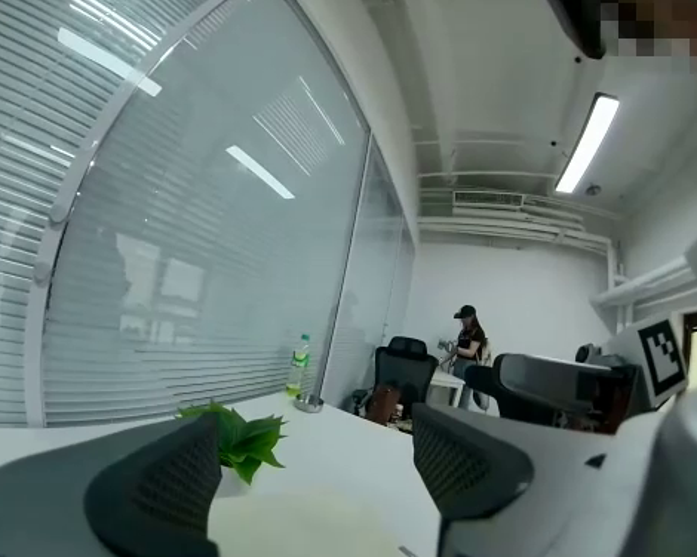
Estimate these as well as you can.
Point (229,107) from point (454,291), distance, in m? Use a full sentence.
Answer: A straight line from point (229,107) to point (454,291) would be 3.19 meters long.
How far does the camera sit from point (456,297), in m? Use a full sentence.
Answer: The estimated depth of point (456,297) from the camera is 3.02 meters.
What's the distance from my viewpoint to point (494,237), in m? Use a full sentence.
Answer: From the viewpoint of this photo, point (494,237) is 3.15 meters away.
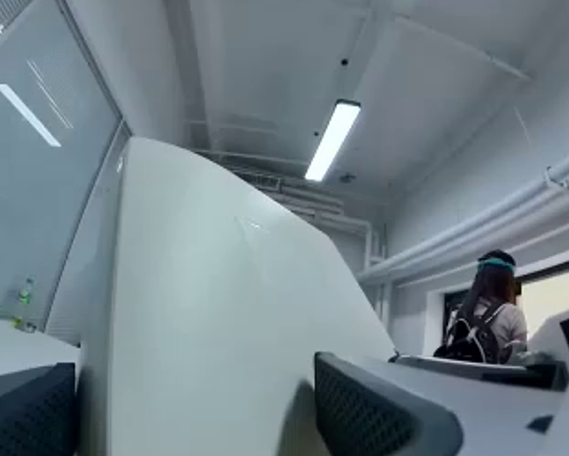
Point (310,79) from point (127,132), distance, in m? Use a full sentence.
Answer: A straight line from point (310,79) to point (127,132) would be 1.82 meters long.
How far does the camera sit from point (42,160), in m? Use a full sentence.
Answer: The estimated depth of point (42,160) from the camera is 1.00 meters.
What's the distance from my viewpoint to point (172,0), in m? Use a full sentence.
Answer: From the viewpoint of this photo, point (172,0) is 1.86 meters away.
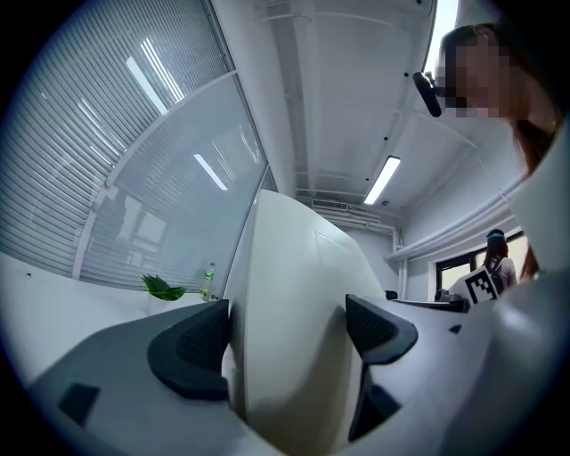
Point (347,199) from point (336,136), distance, in m? Use a full sentence.
Answer: A straight line from point (347,199) to point (336,136) would be 1.71 meters long.
How far does the camera sit from point (370,240), in m? Use a full sentence.
Answer: The estimated depth of point (370,240) from the camera is 3.30 meters.
What's the distance from my viewpoint to point (363,168), in m? Use a full sentence.
Answer: From the viewpoint of this photo, point (363,168) is 2.38 meters away.
